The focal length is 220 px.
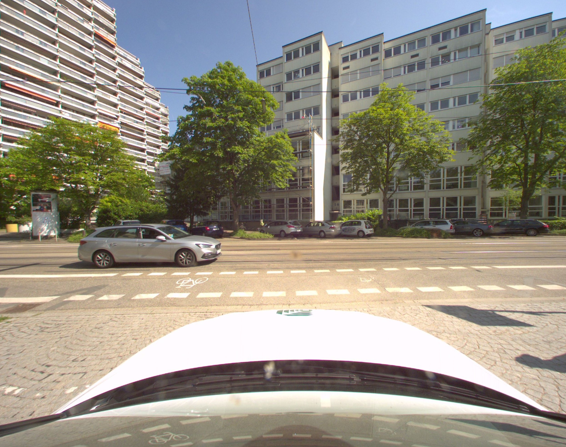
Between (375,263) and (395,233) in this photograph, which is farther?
(395,233)

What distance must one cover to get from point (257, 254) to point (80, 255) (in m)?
5.98

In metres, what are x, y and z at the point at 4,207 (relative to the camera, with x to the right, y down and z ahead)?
(-38.98, -2.22, 32.55)

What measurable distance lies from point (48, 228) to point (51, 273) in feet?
57.9

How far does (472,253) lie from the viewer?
9.03m

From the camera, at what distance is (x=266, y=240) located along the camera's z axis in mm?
16667

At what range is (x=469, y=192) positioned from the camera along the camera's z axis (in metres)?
26.1

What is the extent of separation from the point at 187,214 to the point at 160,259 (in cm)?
1719

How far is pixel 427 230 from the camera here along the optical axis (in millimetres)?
17164

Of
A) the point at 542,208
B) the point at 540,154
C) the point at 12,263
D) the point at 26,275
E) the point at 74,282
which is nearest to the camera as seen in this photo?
the point at 74,282

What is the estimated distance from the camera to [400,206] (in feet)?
112

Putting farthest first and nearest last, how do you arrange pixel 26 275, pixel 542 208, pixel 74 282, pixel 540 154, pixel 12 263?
pixel 542 208 → pixel 540 154 → pixel 12 263 → pixel 26 275 → pixel 74 282

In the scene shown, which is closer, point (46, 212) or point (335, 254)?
point (335, 254)

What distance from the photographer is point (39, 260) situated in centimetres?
913

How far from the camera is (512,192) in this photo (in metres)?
27.0

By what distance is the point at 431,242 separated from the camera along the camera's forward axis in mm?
13239

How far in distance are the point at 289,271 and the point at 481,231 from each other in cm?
1963

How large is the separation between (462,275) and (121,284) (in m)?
8.97

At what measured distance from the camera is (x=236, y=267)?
288 inches

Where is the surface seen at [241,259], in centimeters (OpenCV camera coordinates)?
(-160, 137, 851)

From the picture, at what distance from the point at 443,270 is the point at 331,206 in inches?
1065

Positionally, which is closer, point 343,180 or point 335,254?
point 335,254

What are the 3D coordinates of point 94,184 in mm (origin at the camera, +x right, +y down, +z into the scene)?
(-15838, -3213, 19248)
